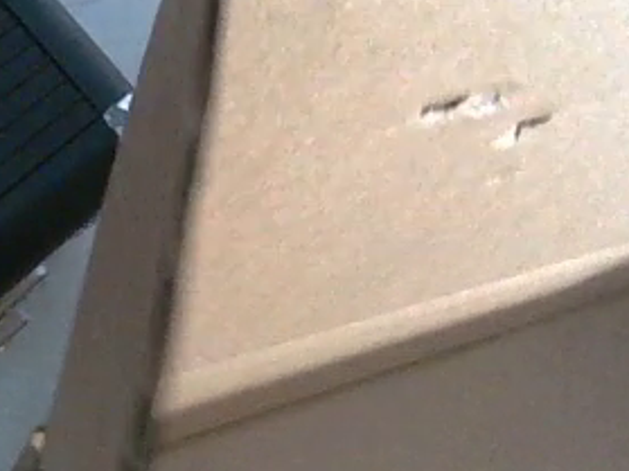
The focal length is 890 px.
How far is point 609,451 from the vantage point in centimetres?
30.6

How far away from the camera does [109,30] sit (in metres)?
0.255

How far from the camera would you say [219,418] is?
0.780 ft

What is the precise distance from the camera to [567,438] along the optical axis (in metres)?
0.298

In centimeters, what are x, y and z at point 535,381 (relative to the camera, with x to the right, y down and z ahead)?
(6.9, 4.7, 29.7)

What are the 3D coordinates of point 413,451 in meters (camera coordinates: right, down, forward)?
(0.029, 0.065, 0.270)

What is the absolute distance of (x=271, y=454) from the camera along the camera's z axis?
0.248 m

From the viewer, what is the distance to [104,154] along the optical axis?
176 millimetres

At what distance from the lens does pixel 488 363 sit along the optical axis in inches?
11.36

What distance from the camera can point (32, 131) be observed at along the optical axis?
0.169 meters

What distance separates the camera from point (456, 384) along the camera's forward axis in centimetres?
28.1
